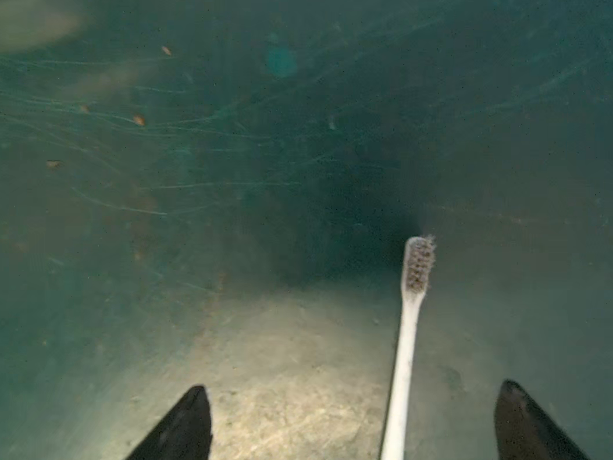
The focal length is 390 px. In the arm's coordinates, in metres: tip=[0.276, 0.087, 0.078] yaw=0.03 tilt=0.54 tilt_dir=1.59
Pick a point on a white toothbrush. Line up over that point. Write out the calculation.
White toothbrush: at (419, 258)
Where the gripper would land: (346, 332)
Offset right in the picture ≈ 0.031 m
Offset up in the picture ≈ 0.028 m
Picture right, in the arm's axes = (cos(yaw), sin(yaw)) = (cos(0.03), sin(0.03)) = (1.000, 0.030)
Picture up, in the arm's axes = (-sin(yaw), cos(yaw)) = (-0.030, 1.000)
Move = offset right * picture right + offset up * picture up = 0.031 * (1.000, 0.030) + 0.028 * (-0.030, 1.000) = (0.030, 0.029) m
Goal = tip + move = (0.276, 0.087) + (0.030, 0.029) = (0.306, 0.116) m
Distance to move = sqrt(0.030^2 + 0.029^2) = 0.042 m
Lined up to begin with (within 0.02 m)? 0.042 >= 0.02, so no
